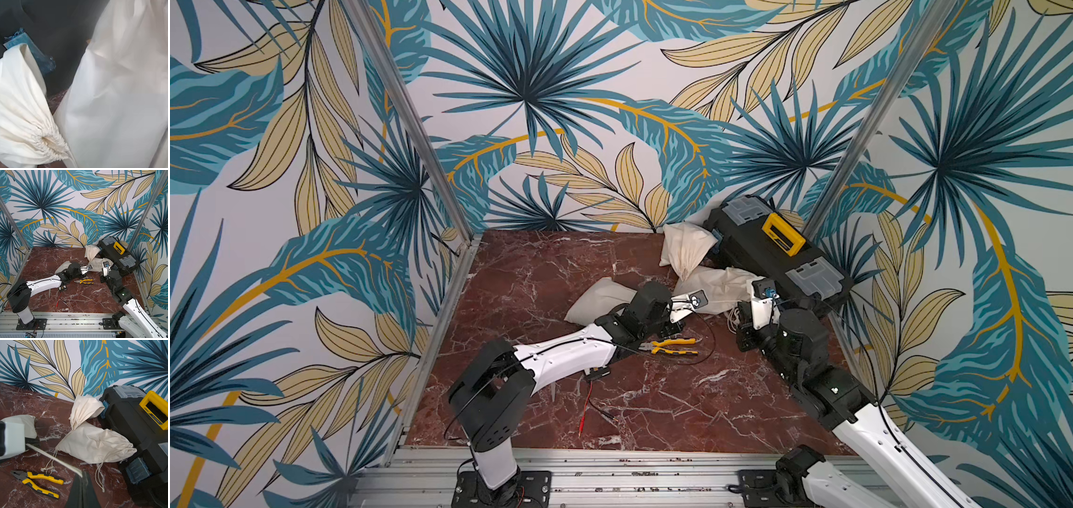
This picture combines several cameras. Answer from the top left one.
### What's the distance to the spot at pixel (139,25) from the camera position, in m? No need to be exact.
0.25 metres

### Give the 3D distance separating the spot at pixel (115,45) and the spot at pixel (139,25). Use m. No need to be exact.
0.04 metres

### Camera distance of the spot at pixel (107,128), in m? No need to be exact.
0.25 metres

### For the spot at pixel (66,45) and the spot at pixel (132,28), which is farther from the camera?
the spot at pixel (66,45)

### What's the depth of the spot at pixel (115,45) in this frame, in m? No need to be exact.
0.28 metres

### In this photo, does the spot at pixel (70,3) lie less than 0.46 metres from the point the shot was taken from?
yes

### how far away is the spot at pixel (39,154) from the camera in this shot
Use m. No need to be exact.
0.28 metres

